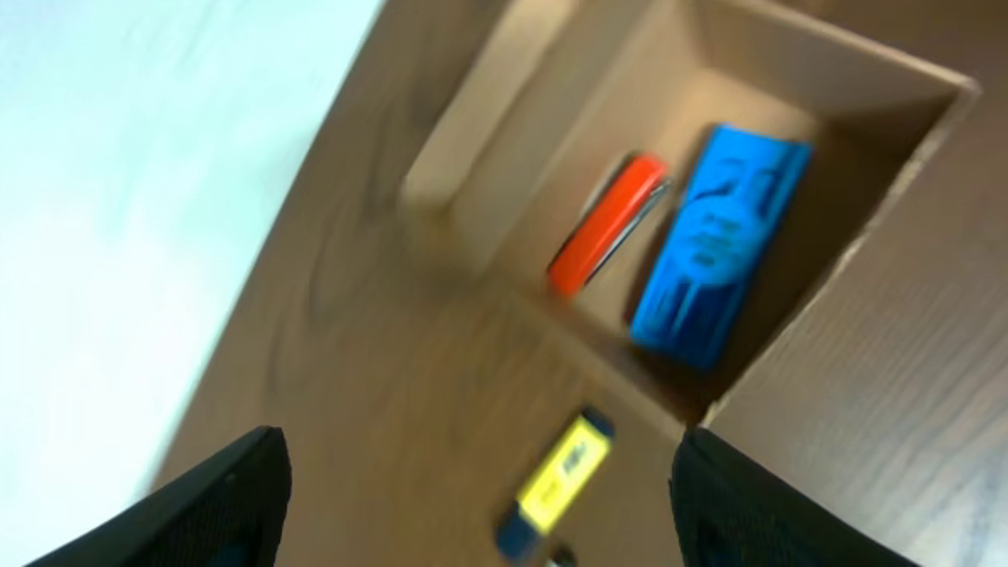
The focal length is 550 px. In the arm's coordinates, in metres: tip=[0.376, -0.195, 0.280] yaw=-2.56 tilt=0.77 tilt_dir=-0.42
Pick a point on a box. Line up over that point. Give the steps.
Box: at (676, 54)
Where the gripper would land: (674, 391)
Error right in the image ≈ 0.015 m
Error up in the image ≈ 0.191 m
Image right, in the arm's axes = (cos(yaw), sin(yaw)) = (cos(-2.56), sin(-2.56)) = (-0.836, -0.549)
Image up, in the arm's axes = (-sin(yaw), cos(yaw)) = (0.549, -0.836)
Move = error right × image right + error up × image up = 0.015 × (-0.836, -0.549) + 0.191 × (0.549, -0.836) = (0.092, -0.168) m
New position = tip + move = (0.376, -0.195) + (0.092, -0.168) = (0.468, -0.363) m
Length of the move = √(0.092² + (-0.168)²) = 0.192 m
Already lined up (within 0.02 m)? 0.192 ≥ 0.02, so no
